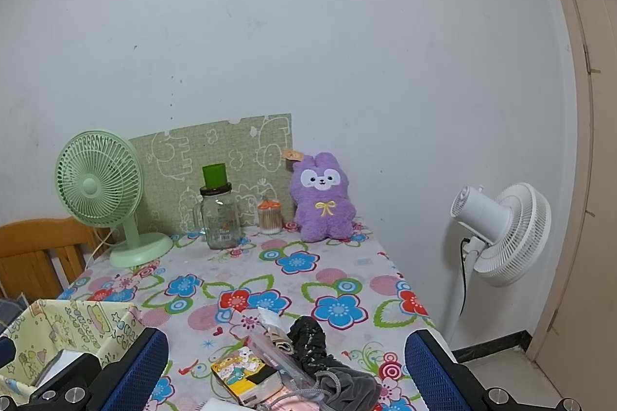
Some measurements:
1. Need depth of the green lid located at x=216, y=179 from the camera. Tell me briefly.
24.6 inches, roughly.
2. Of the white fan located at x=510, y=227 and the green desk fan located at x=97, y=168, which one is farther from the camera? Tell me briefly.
The white fan is the farther one.
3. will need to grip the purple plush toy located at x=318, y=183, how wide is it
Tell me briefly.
That'd be about 4.7 inches.
